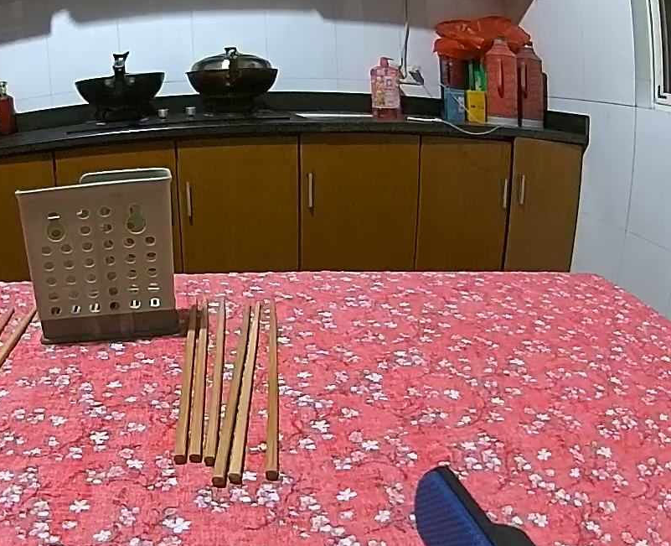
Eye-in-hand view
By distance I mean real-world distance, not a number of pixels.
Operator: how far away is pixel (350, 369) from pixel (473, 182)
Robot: 1.54 m
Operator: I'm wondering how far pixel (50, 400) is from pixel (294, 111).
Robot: 1.95 m
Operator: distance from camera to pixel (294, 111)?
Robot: 2.12 m
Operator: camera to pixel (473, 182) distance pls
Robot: 1.81 m
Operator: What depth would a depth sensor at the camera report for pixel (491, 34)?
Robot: 2.02 m
